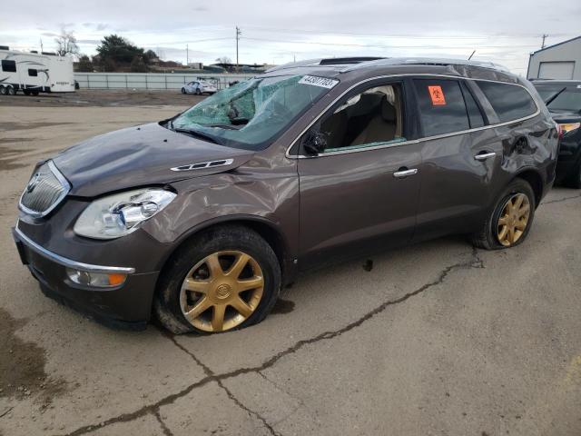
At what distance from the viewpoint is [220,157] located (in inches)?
118

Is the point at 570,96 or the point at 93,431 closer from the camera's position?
the point at 93,431

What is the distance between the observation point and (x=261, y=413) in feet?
8.01

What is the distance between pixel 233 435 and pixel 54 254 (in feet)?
4.62

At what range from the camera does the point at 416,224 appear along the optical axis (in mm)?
3867

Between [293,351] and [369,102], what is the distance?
7.00 ft

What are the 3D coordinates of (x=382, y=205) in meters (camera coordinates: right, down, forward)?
(0.69, -0.09, 3.57)

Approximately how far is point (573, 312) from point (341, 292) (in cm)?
176

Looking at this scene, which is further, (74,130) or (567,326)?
(74,130)

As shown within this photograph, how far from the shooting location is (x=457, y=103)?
4.05m

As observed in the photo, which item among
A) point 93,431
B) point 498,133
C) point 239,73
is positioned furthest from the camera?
point 239,73

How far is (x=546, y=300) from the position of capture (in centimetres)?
380

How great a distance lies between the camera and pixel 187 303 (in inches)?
117

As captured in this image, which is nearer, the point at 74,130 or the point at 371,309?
the point at 371,309

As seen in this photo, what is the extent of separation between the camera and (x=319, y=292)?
381 cm

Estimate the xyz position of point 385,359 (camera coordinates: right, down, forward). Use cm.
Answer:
(59, 88, 295)

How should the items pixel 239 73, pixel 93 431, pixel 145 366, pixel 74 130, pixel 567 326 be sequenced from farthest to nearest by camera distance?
pixel 239 73, pixel 74 130, pixel 567 326, pixel 145 366, pixel 93 431

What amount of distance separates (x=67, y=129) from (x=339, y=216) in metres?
12.5

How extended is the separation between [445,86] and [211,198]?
91.4 inches

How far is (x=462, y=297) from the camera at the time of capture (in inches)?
149

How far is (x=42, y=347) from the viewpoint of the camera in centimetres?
291

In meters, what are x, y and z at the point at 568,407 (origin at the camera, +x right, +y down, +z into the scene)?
(1.51, 1.03, 2.57)

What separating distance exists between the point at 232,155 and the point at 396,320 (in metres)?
1.65
